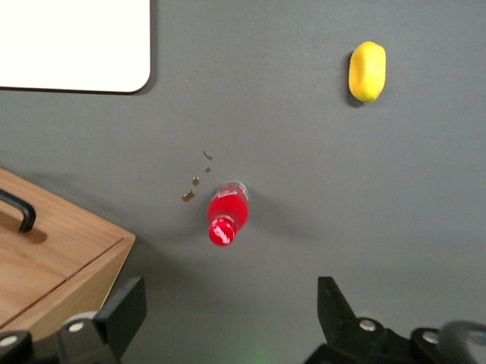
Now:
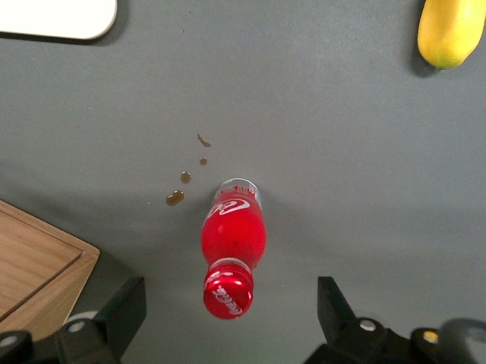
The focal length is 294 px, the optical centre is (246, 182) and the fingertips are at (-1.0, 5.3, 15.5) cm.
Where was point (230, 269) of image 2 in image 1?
[223, 219]
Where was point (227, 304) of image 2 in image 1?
[221, 237]
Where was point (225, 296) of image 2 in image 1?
[220, 232]
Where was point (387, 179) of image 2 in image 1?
[340, 179]
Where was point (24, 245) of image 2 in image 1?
[87, 228]
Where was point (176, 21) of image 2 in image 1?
[188, 78]
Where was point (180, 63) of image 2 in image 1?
[191, 104]
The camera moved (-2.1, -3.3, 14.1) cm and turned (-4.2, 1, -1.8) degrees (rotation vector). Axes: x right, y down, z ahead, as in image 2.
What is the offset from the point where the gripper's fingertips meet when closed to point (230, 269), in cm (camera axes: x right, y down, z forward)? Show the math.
Same point in image 1: (223, 219)
Lens distortion: small
Without the rotation = (223, 219) rotated by (4.2, -1, 1.8) degrees = (217, 196)
Parallax in y = 196 - 269 = -73 px
Pixels from centre = 196 - 182 = 14 px
Depth = (focal length * move down - pixels from centre * move ahead) / parallax = (294 * (-3.3) - 14 * 14.1) / (-73) = (-970.2 - 197.4) / (-73) = -1167.6 / (-73) = 16.0 cm
Right of the camera = (x - centre x) * depth / focal length = (230 - 246) * 16.0 / 294 = -0.9 cm
Down from the camera = (y - centre y) * depth / focal length = (269 - 182) * 16.0 / 294 = 4.7 cm
Offset = (right, down, depth) - fingertips = (-0.9, 4.7, 16.0) - (-1.0, 5.3, 15.5) = (0.1, -0.6, 0.5) cm
Is that point where the fingertips would close? maybe
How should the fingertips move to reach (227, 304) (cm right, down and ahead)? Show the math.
Same point in image 1: (221, 237)
Lens distortion: small
Without the rotation = (221, 237) rotated by (4.2, -1, 1.8) degrees = (215, 214)
Parallax in y = 214 - 304 = -90 px
Pixels from centre = 214 - 182 = 32 px
Depth = (focal length * move down - pixels from centre * move ahead) / parallax = (294 * (-3.3) - 32 * 14.1) / (-90) = (-970.2 - 451.2) / (-90) = -1421.4 / (-90) = 15.8 cm
Right of the camera = (x - centre x) * depth / focal length = (227 - 246) * 15.8 / 294 = -1.0 cm
Down from the camera = (y - centre y) * depth / focal length = (304 - 182) * 15.8 / 294 = 6.6 cm
Offset = (right, down, depth) - fingertips = (-1.0, 6.6, 15.8) - (-1.0, 5.3, 15.5) = (0.0, 1.3, 0.3) cm
Is that point where the fingertips would close? maybe
